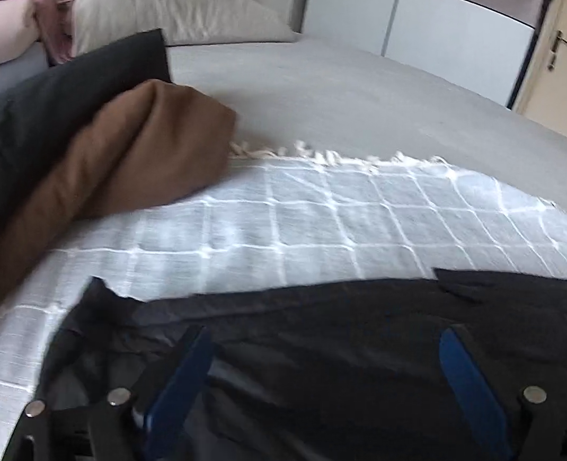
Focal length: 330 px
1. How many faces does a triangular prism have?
Five
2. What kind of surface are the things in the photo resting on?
They are lying on a bed with soft covers.
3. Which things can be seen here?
Black cloth, brown cloth, checked blanket, pillows, gripper fingers
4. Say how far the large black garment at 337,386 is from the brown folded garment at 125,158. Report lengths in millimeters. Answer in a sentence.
I get 257mm.
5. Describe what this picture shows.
Black and brown cloth items lie on a grey blanket with a white checked pattern and a fringed edge, with pillows at the far end and parts of a gripper at the bottom.
